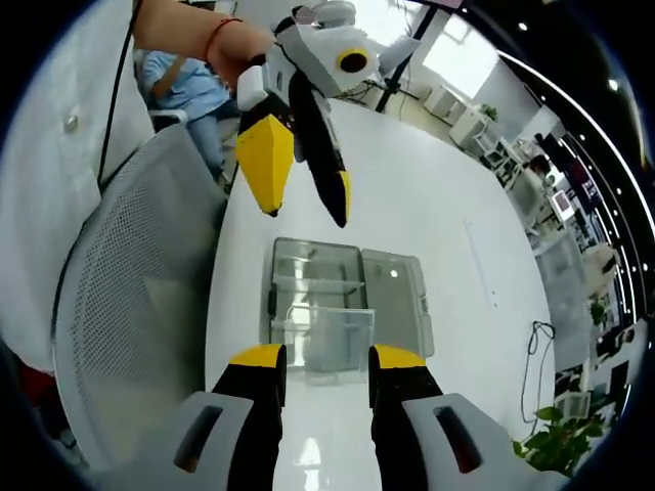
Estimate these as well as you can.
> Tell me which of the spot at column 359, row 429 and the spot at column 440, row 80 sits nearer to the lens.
spot at column 359, row 429
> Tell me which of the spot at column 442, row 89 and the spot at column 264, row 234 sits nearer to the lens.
spot at column 264, row 234
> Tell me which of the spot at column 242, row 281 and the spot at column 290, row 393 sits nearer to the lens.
spot at column 290, row 393
